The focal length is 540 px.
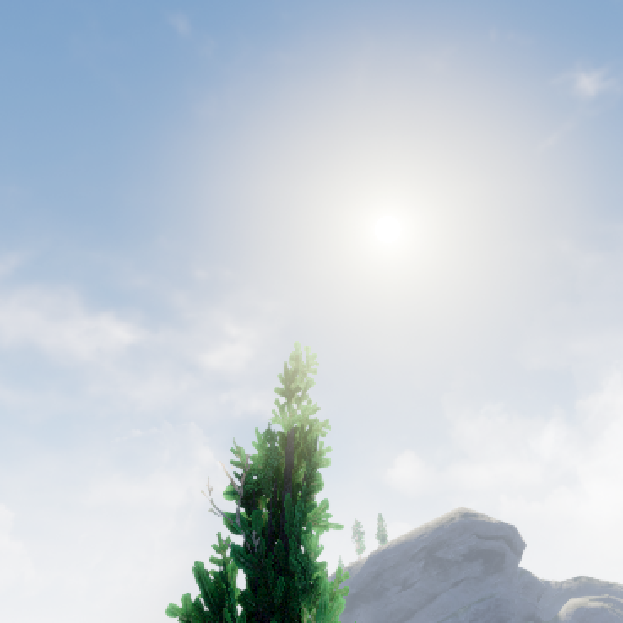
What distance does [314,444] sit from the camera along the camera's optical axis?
3838mm

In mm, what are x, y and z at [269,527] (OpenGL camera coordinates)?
(-226, -1219, -3373)

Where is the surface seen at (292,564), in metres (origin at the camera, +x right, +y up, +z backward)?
(-0.08, -1.27, -3.02)

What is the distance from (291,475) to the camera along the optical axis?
3652 mm

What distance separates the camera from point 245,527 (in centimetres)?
323

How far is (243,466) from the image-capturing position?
12.0ft

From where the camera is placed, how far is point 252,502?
3.57 metres

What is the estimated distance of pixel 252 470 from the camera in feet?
11.5

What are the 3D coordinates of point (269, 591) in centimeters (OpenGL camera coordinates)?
(-21, -147, -318)

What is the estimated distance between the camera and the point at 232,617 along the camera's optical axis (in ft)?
10.0

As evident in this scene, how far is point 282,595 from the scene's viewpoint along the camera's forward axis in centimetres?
321

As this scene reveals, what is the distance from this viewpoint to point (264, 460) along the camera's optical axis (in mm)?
3536
